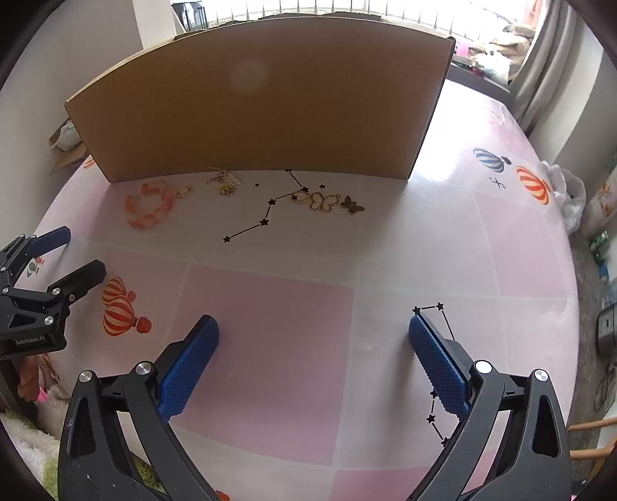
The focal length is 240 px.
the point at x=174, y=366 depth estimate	0.066m
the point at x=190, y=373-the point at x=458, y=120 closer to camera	the point at x=190, y=373
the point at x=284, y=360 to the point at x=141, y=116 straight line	0.172m
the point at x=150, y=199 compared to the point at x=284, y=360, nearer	the point at x=284, y=360
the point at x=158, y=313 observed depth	0.107m
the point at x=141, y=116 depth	0.105m
